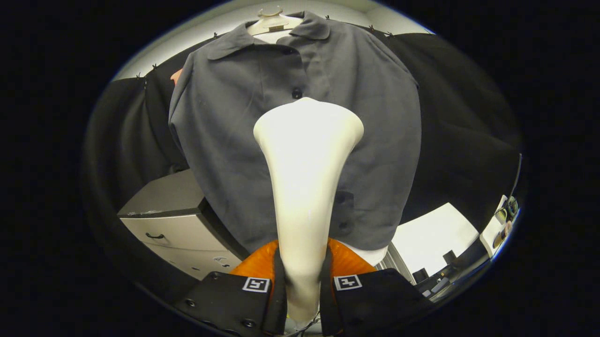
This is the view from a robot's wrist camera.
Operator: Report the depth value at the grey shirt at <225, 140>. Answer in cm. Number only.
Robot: 22.1
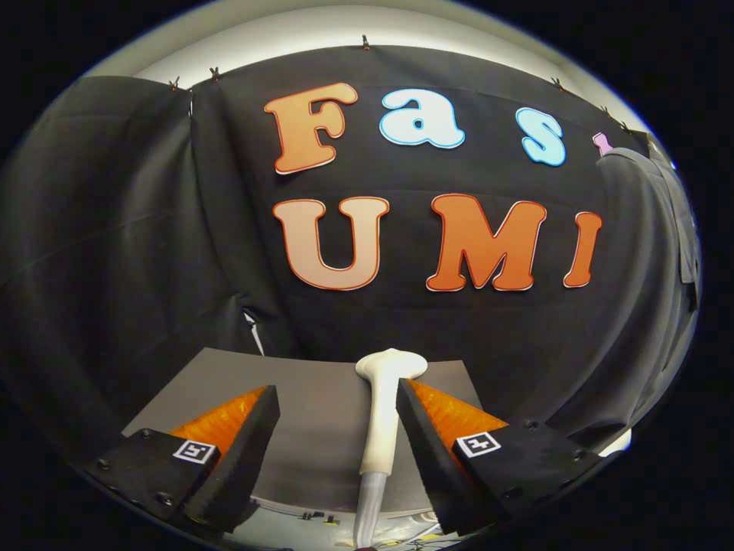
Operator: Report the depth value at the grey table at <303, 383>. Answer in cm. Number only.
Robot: 38.2
